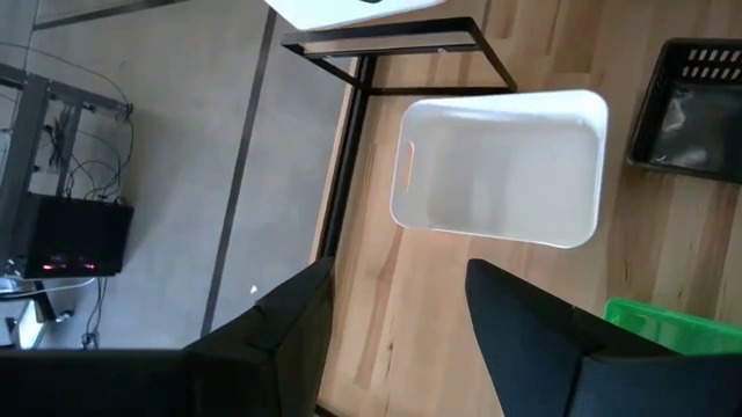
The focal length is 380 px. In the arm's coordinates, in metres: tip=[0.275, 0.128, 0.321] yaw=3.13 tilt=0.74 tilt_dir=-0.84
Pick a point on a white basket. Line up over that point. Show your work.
White basket: pixel (504, 168)
Going straight down, the gripper lands at: (556, 276)
Offset right in the picture ≈ -0.043 m
Offset up in the picture ≈ 0.122 m
Picture right, in the arm's axes = (cos(yaw), sin(yaw)) = (cos(3.13), sin(3.13)) = (-1.000, 0.012)
Picture up, in the arm's axes = (-sin(yaw), cos(yaw)) = (-0.012, -1.000)
Move = offset right * picture right + offset up * picture up = -0.043 * (-1.000, 0.012) + 0.122 * (-0.012, -1.000) = (0.042, -0.123) m
Target = tip + move = (0.275, 0.128) + (0.042, -0.123) = (0.317, 0.005) m
Length of the move = sqrt(0.042^2 + (-0.123)^2) = 0.130 m
Lined up before moving (within 0.02 m)? 0.130 >= 0.02, so no
